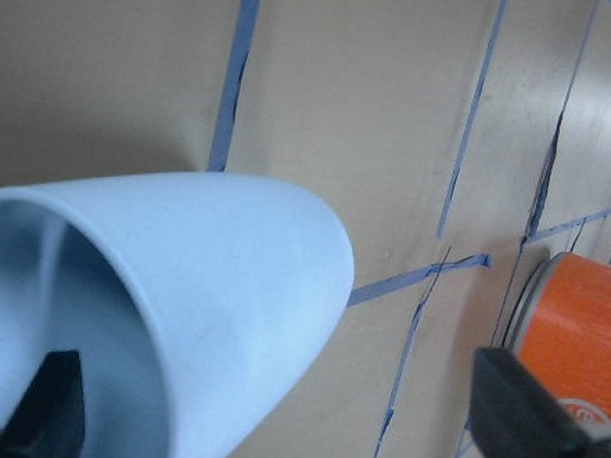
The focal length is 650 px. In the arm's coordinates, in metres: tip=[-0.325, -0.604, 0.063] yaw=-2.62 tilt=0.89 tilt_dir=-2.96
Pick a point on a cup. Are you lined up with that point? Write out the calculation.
Cup: pixel (197, 288)
Spot straight below the gripper: (275, 360)
Offset right in the picture ≈ -0.023 m
Offset up in the picture ≈ 0.033 m
Picture right, in the arm's axes = (cos(yaw), sin(yaw)) = (cos(-2.62), sin(-2.62)) = (-0.867, -0.498)
Picture up, in the arm's axes = (-sin(yaw), cos(yaw)) = (0.498, -0.867)
Move = offset right × picture right + offset up × picture up = -0.023 × (-0.867, -0.498) + 0.033 × (0.498, -0.867) = (0.036, -0.017) m
New position = tip + move = (-0.325, -0.604) + (0.036, -0.017) = (-0.289, -0.621) m
Length of the move = √(0.036² + (-0.017)²) = 0.040 m
Lined up (within 0.02 m)? 0.040 ≥ 0.02, so no
